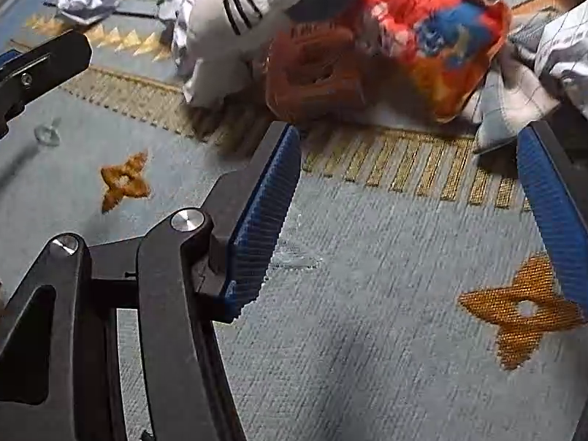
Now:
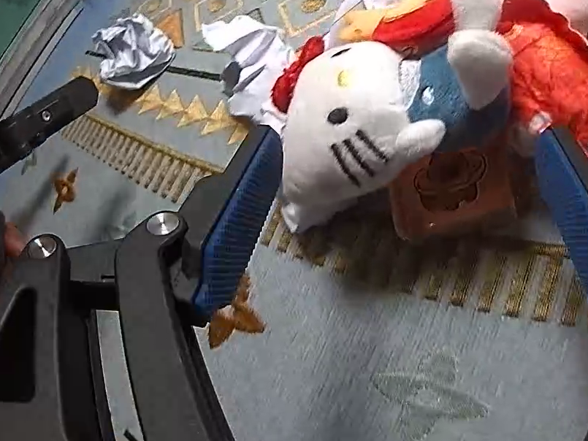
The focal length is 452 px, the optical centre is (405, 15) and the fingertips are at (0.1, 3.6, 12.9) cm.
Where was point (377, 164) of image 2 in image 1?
[253, 17]
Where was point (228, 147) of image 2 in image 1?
[153, 63]
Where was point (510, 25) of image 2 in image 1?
out of view
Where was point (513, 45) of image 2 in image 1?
out of view
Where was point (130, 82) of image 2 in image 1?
[81, 17]
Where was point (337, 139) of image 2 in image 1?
out of view
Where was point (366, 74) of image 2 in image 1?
out of view
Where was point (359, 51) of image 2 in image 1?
out of view
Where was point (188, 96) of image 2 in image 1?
[127, 30]
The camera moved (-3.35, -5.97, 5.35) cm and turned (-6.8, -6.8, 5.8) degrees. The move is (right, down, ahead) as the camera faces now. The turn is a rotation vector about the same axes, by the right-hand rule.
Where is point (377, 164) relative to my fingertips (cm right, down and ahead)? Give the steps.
In image 1: (253, 17)
Lens distortion: small
Without the rotation = (253, 17) rotated by (6.8, 6.8, -5.8) degrees = (308, -24)
Shift in y = -24 − 164 = -188 px
Pixels from centre = -24 − 15 = -39 px
Depth = (focal length × move down − pixels from centre × move ahead) ÷ shift = (452 × (-5.97) − (-39) × 5.35) ÷ (-188) = (-2698.44 − (-208.65)) ÷ (-188) = -2489.79 ÷ (-188) = 13.2 cm
Right of the camera = (x − centre x) × depth ÷ focal length = (377 − 405) × 13.2 ÷ 452 = -0.8 cm
Down from the camera = (y − centre y) × depth ÷ focal length = (164 − 15) × 13.2 ÷ 452 = 4.4 cm
From the fingertips = (right, down, depth) − fingertips = (-0.8, 4.4, 13.2) − (0.1, 3.6, 12.9) = (-0.9, 0.8, 0.3) cm
If I closed now, would that point be between the fingertips? yes
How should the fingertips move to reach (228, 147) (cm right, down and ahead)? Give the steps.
In image 1: (153, 63)
Lens distortion: large, but it mostly cancels out here
Without the rotation = (153, 63) rotated by (6.8, 6.8, -5.8) degrees = (224, 29)
Shift in y = 29 − 147 = -118 px
Pixels from centre = 29 − 15 = 14 px
Depth = (focal length × move down − pixels from centre × move ahead) ÷ shift = (452 × (-5.97) − 14 × 5.35) ÷ (-118) = (-2698.44 − 74.9) ÷ (-118) = -2773.34 ÷ (-118) = 23.5 cm
Right of the camera ≈ -10.1 cm
Down from the camera ≈ 7.5 cm
From the fingertips = (right, down, depth) − fingertips = (-10.1, 7.5, 23.5) − (0.1, 3.6, 12.9) = (-10.2, 3.9, 10.6) cm
If I closed now, would that point be between the fingertips? no
